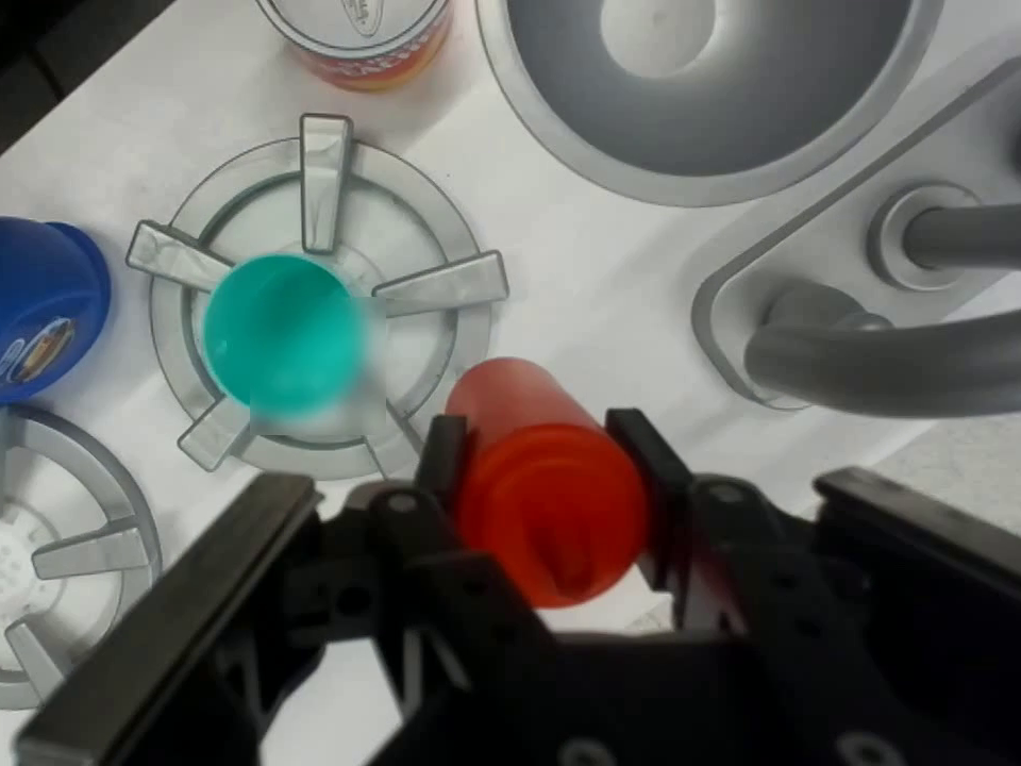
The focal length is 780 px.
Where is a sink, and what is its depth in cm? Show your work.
Pixel: (765, 116)
Edges: (509, 103), (892, 103)
Apparent size = 892 - 509 = 383 px
Actual size ≈ 13.6 cm
Depth = focal length × actual size / apparent size = 780 × 13.6 / 383 = 27.7 cm
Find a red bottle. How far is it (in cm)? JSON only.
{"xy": [557, 520], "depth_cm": 14.0}
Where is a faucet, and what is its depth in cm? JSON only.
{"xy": [924, 373], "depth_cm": 15.4}
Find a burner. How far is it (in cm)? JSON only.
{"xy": [445, 284], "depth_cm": 27.4}
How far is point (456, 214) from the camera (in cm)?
28.3
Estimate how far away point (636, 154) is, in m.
0.291
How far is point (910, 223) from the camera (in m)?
0.264
